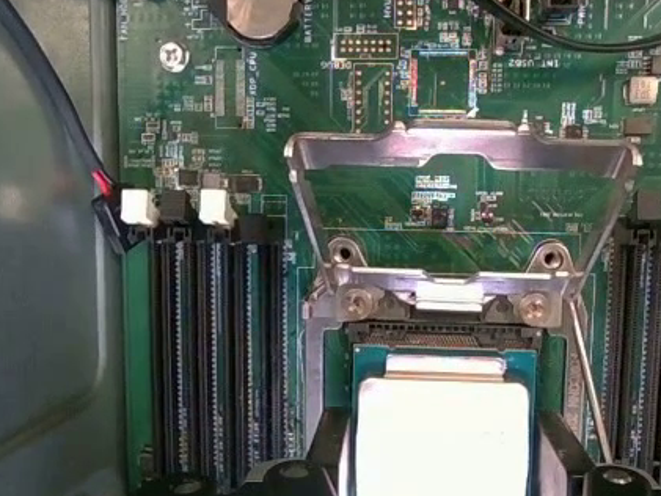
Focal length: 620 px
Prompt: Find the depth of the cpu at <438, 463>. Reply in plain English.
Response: Somewhere near 13.9 cm.

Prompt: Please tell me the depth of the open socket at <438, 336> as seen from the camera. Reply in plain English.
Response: I'd say 16.1 cm.

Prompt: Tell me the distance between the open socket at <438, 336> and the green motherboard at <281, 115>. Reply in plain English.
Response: They're about 7.3 cm apart.

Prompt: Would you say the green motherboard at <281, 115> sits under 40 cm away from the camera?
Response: yes

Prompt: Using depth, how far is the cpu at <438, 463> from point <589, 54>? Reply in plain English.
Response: Looks like 11.0 cm.

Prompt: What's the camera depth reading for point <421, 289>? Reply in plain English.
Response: It's about 16.1 cm away.

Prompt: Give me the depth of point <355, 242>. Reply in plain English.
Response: Roughly 17.0 cm from the viewpoint.

